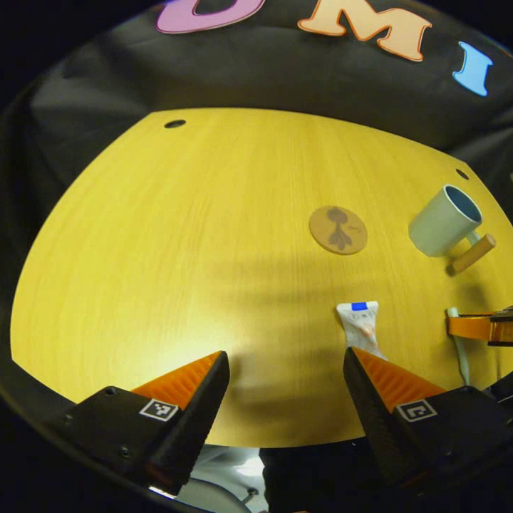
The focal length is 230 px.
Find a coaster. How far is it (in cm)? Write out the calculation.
Position in the image: (335, 225)
Edge pixels: (310, 216), (365, 243)
Apparent size = sqrt((365 - 310)^2 + (243 - 216)^2) = 61 px
True size: about 8.7 cm
Distance = focal length * true size / apparent size = 230 * 8.7 / 61 = 32.8 cm
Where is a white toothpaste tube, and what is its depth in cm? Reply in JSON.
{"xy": [357, 312], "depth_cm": 23.4}
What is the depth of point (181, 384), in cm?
8.9
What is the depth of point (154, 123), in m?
0.39
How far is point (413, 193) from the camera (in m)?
0.40
